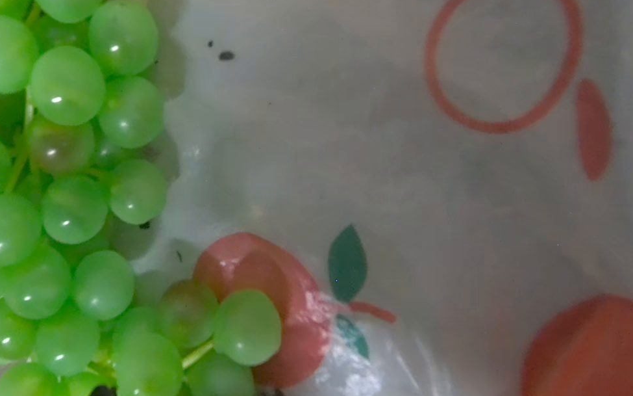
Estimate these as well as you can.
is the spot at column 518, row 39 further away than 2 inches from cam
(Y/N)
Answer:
Y
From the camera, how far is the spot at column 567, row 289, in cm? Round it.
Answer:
I'd estimate 12 centimeters.
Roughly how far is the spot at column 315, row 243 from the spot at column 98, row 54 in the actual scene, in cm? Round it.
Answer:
Around 7 centimeters.
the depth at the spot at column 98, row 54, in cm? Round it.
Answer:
The spot at column 98, row 54 sits about 10 centimeters away.
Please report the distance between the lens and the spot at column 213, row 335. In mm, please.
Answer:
Estimated at 125 millimeters.
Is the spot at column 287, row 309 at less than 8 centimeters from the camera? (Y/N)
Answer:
N
